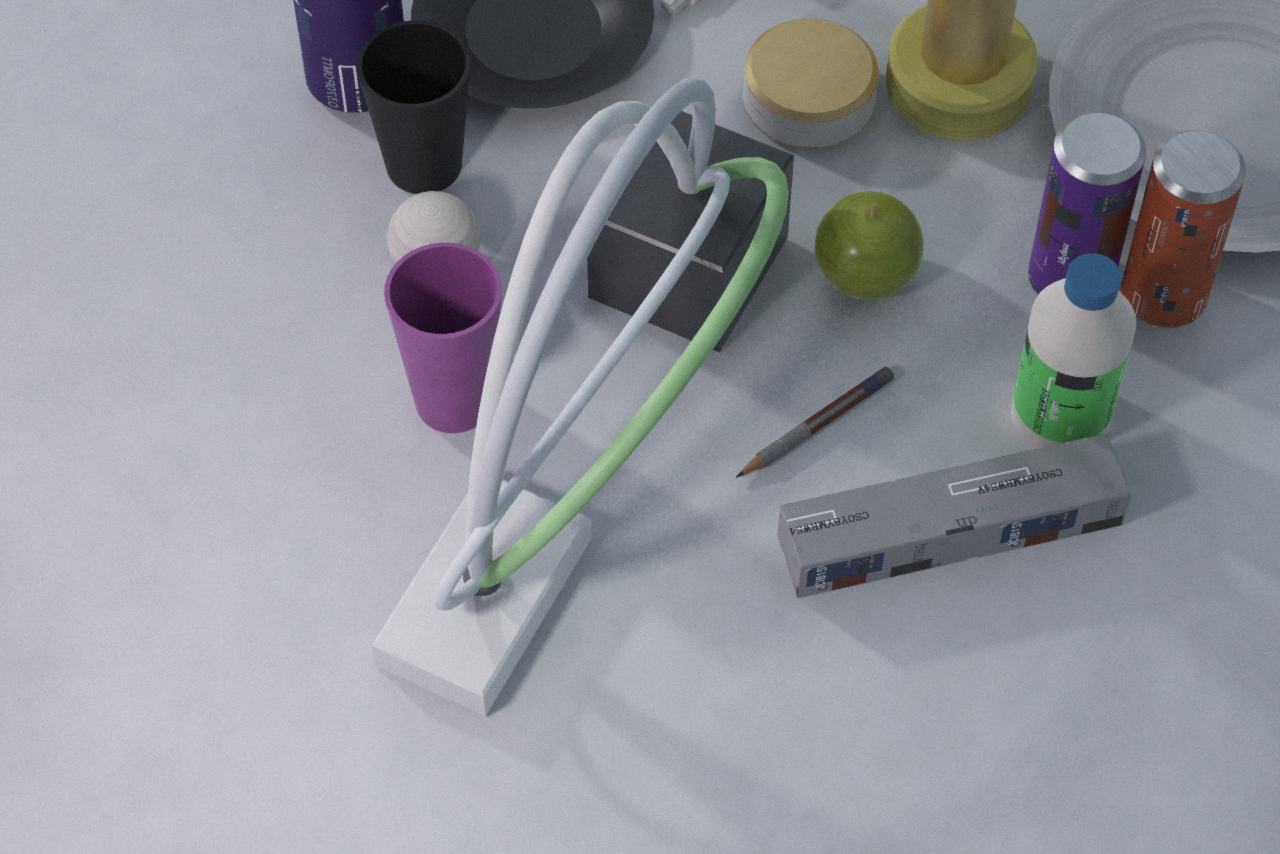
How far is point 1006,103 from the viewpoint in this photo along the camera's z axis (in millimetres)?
1746

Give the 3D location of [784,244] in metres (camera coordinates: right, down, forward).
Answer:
(0.090, -0.113, 1.726)

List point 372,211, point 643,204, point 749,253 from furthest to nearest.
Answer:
point 372,211 > point 643,204 > point 749,253

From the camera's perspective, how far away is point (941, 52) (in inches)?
68.26

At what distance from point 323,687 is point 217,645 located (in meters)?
0.067

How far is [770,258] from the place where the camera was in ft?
5.597

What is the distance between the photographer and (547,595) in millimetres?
1569

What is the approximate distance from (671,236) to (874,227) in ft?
0.417

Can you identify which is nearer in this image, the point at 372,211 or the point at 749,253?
the point at 749,253

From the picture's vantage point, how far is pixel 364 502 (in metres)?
1.625

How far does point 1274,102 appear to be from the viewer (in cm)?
178.2

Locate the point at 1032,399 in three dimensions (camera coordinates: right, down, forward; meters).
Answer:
(0.228, -0.016, 1.613)

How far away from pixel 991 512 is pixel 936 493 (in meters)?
0.033

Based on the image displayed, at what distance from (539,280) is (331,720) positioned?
0.321 m

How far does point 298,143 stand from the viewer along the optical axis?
176.9 cm

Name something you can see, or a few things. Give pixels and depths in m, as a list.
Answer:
- box (952, 515): 1.579 m

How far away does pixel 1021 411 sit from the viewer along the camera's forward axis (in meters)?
1.634

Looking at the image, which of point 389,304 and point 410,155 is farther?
point 410,155
